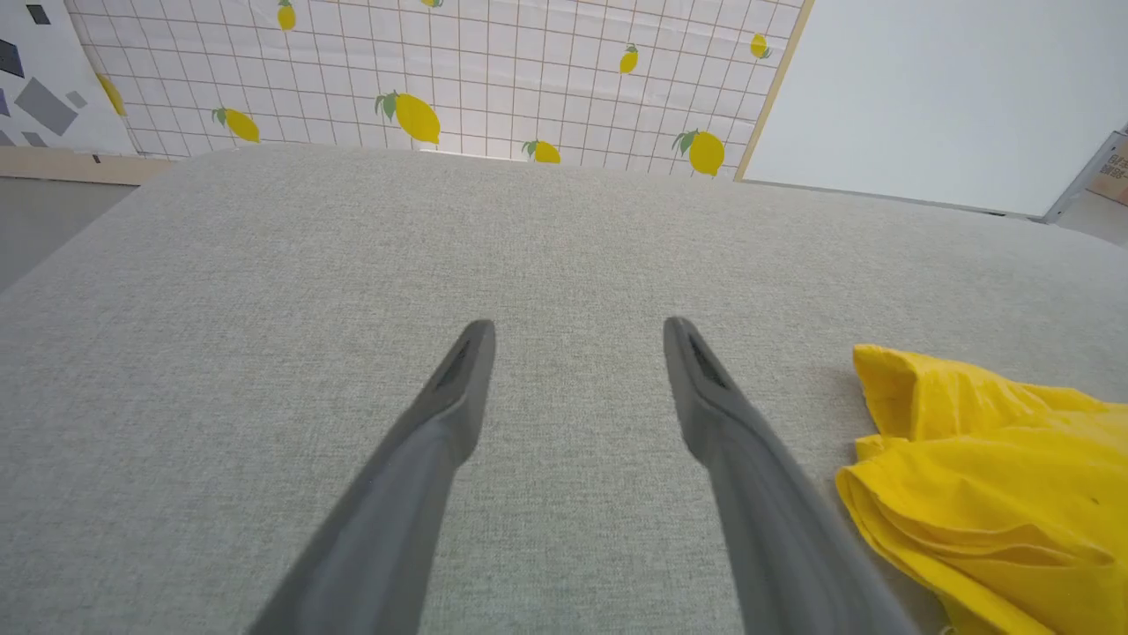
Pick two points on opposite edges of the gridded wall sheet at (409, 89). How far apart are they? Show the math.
Physical size ≈ 122.1 cm
Edge pixels: (116, 89), (768, 89)
Apparent size = 768 - 116 = 652 px
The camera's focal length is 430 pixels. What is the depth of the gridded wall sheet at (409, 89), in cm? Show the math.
Depth = focal length * physical size / apparent size = 430 * 122.1 / 652 = 80.5 cm
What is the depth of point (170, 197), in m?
0.293
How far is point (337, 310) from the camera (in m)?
0.217
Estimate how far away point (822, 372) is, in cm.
21.9
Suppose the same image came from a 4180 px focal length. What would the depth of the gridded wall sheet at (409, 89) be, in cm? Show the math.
Depth = focal length * physical size / apparent size = 4180 * 122.1 / 652 = 782.8 cm
